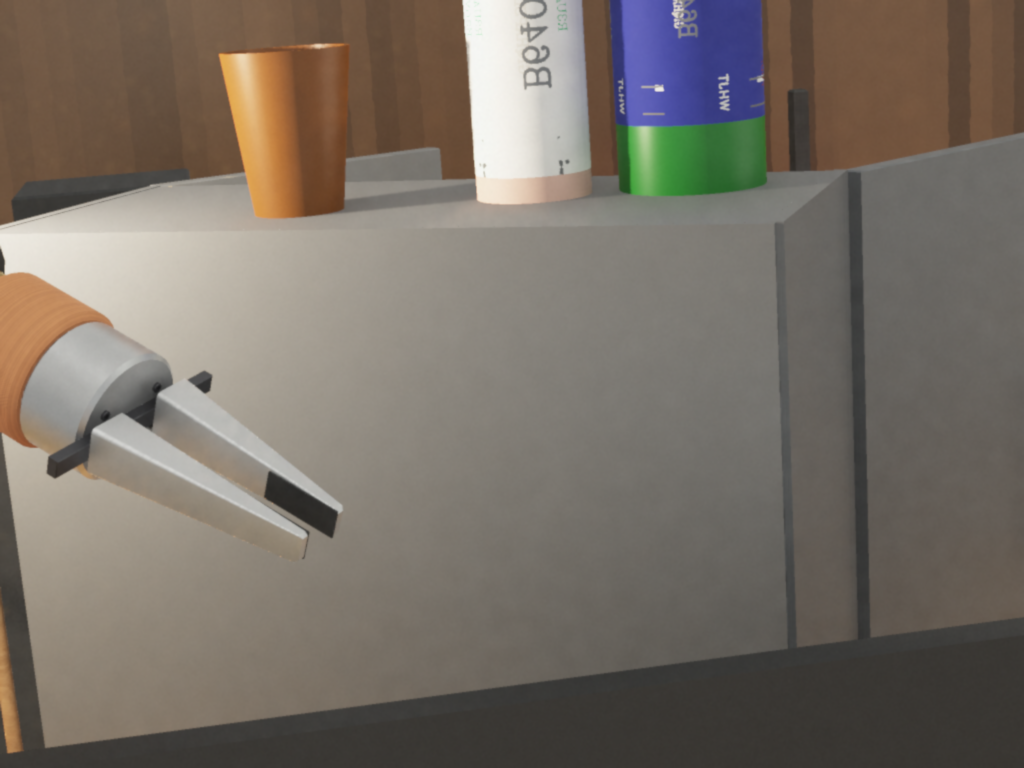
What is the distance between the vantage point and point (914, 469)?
1153mm

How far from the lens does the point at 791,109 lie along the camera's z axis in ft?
11.589

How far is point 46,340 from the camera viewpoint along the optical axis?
794 millimetres

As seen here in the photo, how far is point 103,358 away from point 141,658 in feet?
1.165

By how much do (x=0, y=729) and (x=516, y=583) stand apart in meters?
0.988

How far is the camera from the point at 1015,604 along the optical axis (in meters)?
1.262

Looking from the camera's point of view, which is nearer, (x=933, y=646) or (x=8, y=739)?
(x=933, y=646)

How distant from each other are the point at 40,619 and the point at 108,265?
0.785 ft

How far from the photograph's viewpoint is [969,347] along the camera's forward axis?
1179mm

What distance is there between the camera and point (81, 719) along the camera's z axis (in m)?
1.118

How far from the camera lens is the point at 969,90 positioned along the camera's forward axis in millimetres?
3775

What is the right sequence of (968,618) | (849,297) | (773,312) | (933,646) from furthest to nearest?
(968,618) > (849,297) > (773,312) > (933,646)

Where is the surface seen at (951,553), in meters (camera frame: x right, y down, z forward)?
(0.298, 0.115, 1.196)

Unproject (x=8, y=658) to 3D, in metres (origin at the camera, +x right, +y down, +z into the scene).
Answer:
(-0.363, 0.198, 1.273)

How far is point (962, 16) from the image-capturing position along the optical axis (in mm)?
3737

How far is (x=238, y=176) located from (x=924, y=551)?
551mm

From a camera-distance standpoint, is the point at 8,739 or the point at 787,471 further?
the point at 8,739

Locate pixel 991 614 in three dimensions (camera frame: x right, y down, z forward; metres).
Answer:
(0.337, 0.162, 1.241)

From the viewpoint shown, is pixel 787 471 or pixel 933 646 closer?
pixel 933 646

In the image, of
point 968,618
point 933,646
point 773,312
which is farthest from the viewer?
point 968,618

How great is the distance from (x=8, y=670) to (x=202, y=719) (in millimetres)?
255

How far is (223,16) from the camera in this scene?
352.4 centimetres

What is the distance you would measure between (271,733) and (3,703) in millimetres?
600
